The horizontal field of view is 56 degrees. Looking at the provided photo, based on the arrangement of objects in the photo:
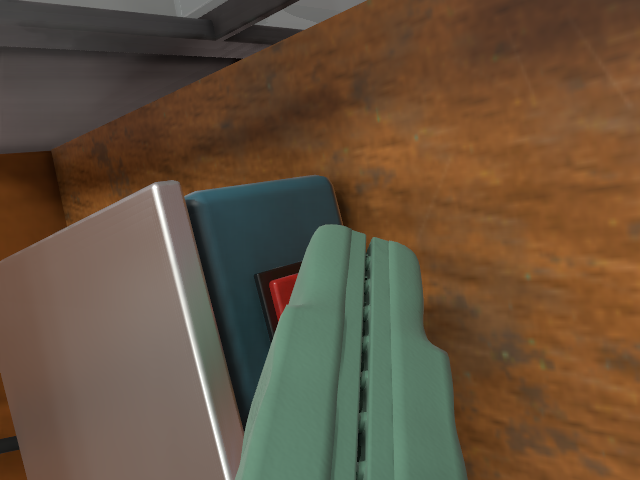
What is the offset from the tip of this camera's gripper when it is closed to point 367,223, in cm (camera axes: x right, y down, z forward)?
(0.4, -0.3, 1.4)

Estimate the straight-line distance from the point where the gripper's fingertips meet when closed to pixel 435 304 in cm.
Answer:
2.7

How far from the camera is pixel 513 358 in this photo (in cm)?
13.7

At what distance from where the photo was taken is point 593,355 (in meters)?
0.124

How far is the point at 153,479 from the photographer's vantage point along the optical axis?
141 millimetres

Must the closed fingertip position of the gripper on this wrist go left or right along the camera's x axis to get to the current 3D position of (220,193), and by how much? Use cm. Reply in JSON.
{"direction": "left", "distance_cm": 3.1}

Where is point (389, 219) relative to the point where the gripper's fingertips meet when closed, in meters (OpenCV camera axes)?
(0.009, -0.004, 0.009)

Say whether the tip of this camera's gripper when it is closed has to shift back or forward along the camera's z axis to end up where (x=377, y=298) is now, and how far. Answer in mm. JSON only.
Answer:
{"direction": "back", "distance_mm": 41}

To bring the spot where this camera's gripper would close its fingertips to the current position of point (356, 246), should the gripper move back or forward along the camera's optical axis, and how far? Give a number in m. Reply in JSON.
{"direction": "back", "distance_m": 0.028}

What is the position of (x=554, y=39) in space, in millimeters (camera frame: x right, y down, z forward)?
(46, -40, 119)

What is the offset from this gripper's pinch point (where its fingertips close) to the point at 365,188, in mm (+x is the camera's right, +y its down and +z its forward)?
(3, -12, 13)

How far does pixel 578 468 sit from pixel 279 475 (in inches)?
3.59

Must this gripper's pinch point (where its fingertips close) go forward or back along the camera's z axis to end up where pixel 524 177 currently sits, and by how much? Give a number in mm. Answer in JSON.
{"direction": "back", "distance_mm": 18}

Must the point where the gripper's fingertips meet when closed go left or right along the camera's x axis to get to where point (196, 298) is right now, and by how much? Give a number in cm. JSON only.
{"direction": "left", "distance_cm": 3.4}

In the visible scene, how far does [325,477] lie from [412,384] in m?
0.023

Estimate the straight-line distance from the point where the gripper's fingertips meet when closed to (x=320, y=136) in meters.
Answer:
0.036

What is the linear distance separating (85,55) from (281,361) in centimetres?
31.0

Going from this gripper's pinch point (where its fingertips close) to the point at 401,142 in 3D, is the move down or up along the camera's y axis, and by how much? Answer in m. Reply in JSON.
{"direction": "up", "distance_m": 0.023}

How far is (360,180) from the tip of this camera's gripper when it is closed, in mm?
20

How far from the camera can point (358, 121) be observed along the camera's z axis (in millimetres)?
156
